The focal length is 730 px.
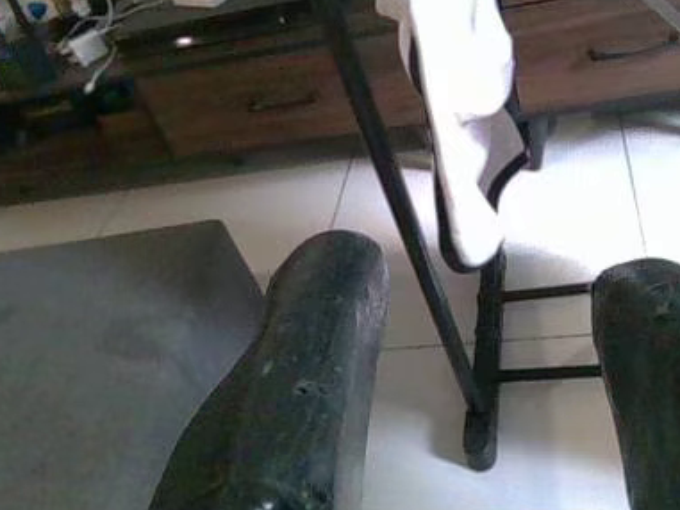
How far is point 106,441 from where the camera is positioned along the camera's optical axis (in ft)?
2.167

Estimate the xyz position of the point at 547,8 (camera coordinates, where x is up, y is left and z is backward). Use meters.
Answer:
(0.369, -0.308, -1.031)

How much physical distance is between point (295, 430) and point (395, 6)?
0.463 meters

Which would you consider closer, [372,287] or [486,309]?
[372,287]

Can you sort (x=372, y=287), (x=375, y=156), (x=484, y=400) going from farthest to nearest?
(x=484, y=400) → (x=375, y=156) → (x=372, y=287)

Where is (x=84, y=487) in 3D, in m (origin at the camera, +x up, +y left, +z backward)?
(-0.190, 0.207, -0.630)

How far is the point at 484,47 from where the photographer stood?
50.1cm

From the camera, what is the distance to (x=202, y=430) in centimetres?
6.7

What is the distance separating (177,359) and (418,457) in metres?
0.371

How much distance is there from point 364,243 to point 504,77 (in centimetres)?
42.8

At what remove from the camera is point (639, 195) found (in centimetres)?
115.4

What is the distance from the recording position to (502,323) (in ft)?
3.428

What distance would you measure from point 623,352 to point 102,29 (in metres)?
1.437

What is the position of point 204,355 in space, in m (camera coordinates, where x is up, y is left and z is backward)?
(-0.105, 0.141, -0.789)

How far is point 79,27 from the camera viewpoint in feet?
4.626

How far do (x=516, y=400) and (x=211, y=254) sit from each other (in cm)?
44.3

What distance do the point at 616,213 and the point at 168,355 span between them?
2.484ft

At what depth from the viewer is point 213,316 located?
2.700 feet

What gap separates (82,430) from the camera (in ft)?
2.203

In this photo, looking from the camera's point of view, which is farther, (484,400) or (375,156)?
(484,400)

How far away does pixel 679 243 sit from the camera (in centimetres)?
105.4

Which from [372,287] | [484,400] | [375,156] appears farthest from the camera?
[484,400]
